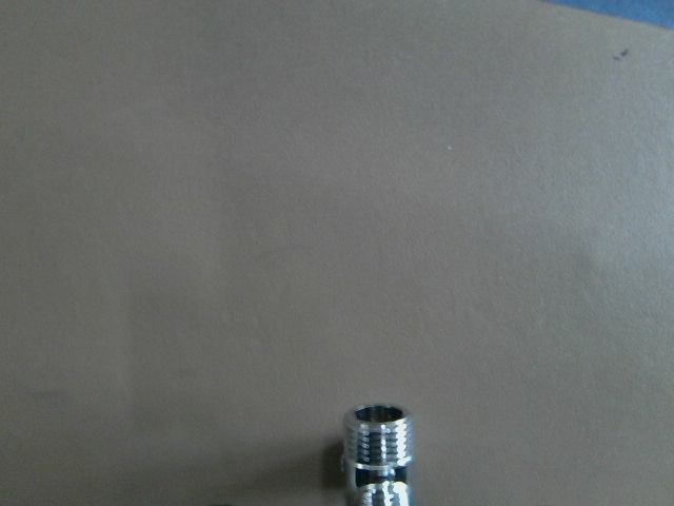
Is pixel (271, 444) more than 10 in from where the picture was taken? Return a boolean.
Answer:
False
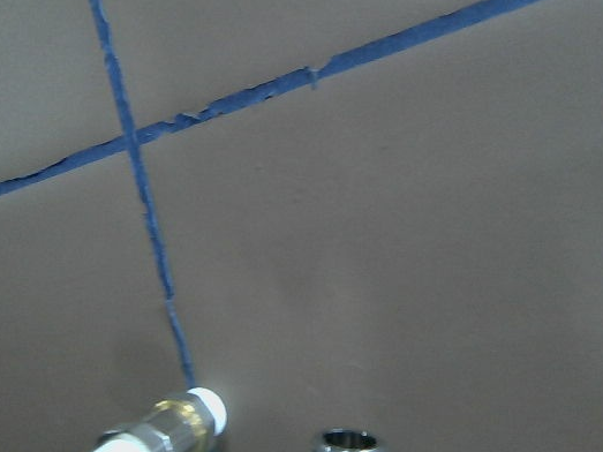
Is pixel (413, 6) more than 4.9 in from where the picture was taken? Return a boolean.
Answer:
True
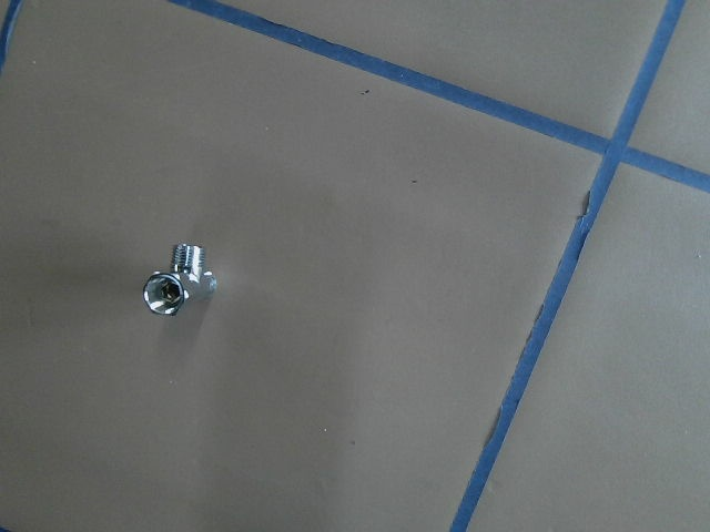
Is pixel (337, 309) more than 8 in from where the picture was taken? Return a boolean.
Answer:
True
